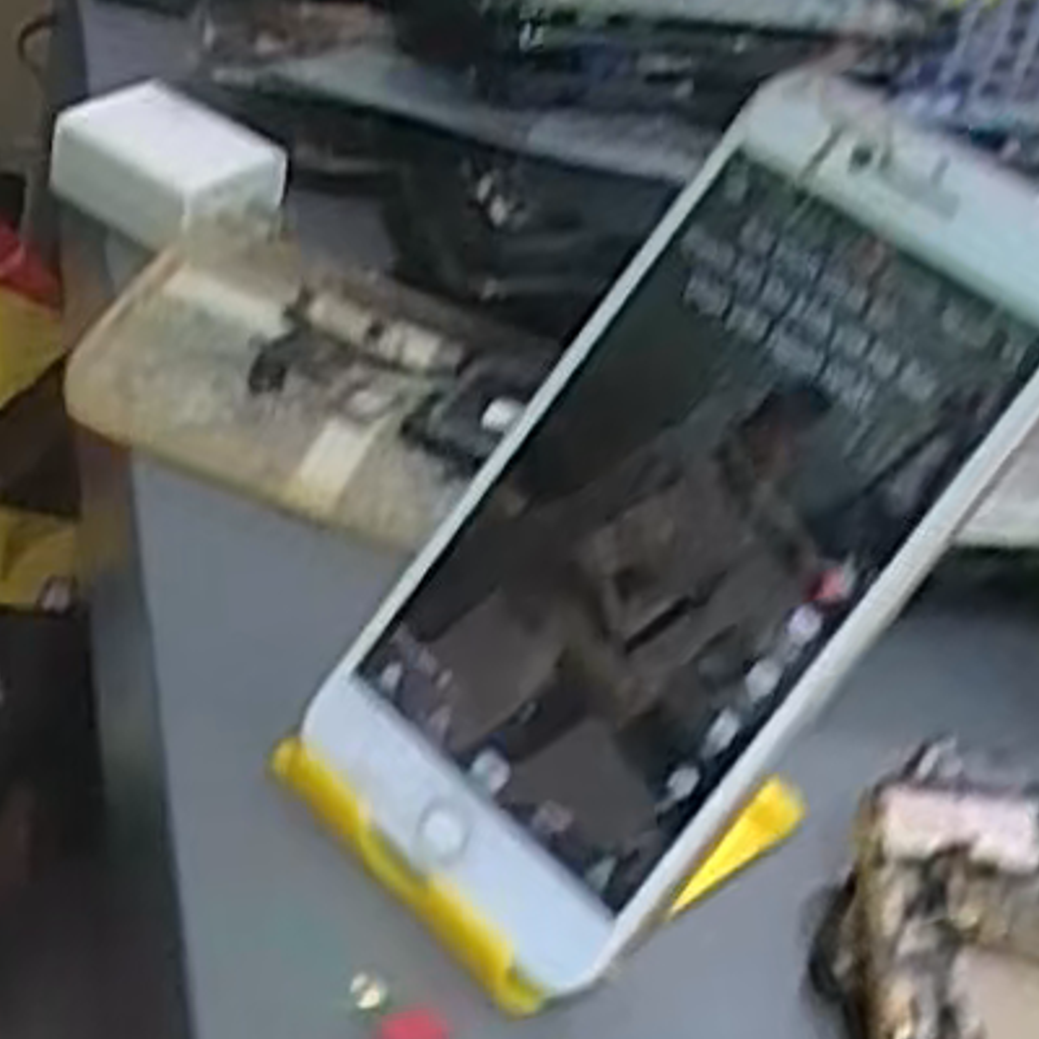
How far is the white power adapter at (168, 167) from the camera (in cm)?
49.6
